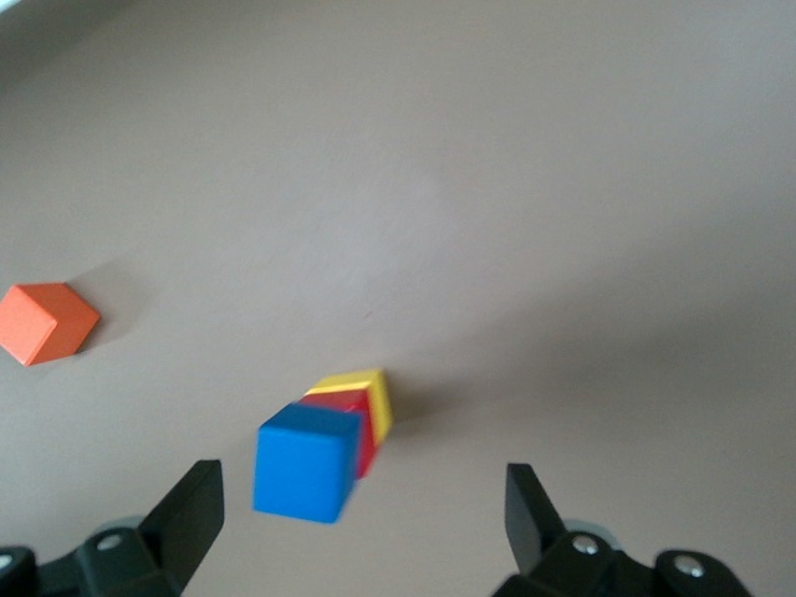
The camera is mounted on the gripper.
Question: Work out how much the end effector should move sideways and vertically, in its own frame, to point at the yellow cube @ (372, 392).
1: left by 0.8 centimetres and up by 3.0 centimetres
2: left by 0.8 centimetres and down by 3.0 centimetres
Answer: 2

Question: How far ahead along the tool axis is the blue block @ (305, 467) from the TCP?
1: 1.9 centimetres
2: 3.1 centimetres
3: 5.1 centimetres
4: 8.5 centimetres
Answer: 4

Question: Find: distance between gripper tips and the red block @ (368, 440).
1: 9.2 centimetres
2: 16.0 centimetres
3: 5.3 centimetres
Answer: 2

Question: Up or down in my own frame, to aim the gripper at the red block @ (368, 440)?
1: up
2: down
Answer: 2

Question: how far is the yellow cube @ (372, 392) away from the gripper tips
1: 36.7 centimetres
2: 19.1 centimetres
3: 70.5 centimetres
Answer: 2

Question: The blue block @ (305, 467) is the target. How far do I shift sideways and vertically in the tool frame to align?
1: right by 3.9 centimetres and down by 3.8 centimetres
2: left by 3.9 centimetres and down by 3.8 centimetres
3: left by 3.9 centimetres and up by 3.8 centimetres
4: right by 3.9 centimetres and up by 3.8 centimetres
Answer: 2

